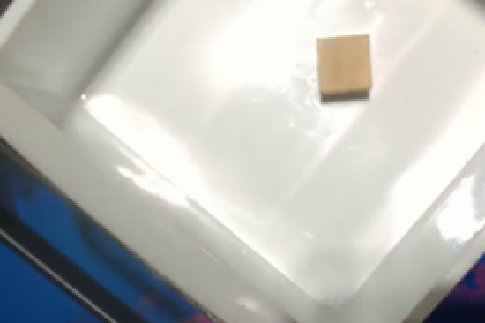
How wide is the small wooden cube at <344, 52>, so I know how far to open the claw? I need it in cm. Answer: 2 cm.
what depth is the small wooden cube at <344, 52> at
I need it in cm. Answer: 29 cm.
